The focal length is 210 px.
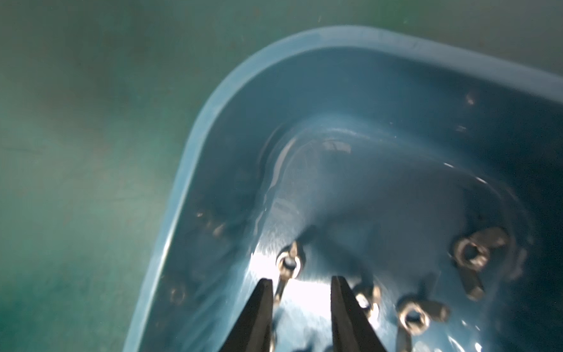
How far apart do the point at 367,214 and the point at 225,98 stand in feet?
0.320

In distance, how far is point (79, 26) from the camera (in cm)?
16.0

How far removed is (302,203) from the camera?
0.130 meters

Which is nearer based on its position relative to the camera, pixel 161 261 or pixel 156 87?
pixel 161 261

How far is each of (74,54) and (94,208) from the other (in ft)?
0.350

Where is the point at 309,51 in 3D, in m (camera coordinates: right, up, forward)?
(0.008, 0.034, 0.062)

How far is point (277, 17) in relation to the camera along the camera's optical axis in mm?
135

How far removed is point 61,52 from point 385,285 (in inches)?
10.67

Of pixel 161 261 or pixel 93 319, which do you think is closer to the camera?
pixel 161 261

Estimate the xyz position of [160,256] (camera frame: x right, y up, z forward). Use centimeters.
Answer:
(-4.2, -2.6, 7.5)

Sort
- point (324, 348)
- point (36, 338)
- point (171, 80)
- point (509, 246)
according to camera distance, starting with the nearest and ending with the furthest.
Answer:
point (324, 348) < point (509, 246) < point (171, 80) < point (36, 338)

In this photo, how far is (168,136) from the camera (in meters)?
0.149

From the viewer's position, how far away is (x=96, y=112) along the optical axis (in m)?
0.158

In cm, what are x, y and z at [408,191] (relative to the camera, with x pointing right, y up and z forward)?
(7.2, -0.8, 11.9)

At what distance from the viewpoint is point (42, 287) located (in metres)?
0.169

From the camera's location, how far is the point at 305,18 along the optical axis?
0.131 metres

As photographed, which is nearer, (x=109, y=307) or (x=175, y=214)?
(x=175, y=214)

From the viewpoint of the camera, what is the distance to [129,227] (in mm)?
156

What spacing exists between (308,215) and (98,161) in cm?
15.6

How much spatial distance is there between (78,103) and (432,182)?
24.4 centimetres

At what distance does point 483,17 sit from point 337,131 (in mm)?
99

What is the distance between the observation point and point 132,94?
153 millimetres

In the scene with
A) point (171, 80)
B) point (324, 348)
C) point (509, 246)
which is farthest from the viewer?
point (171, 80)
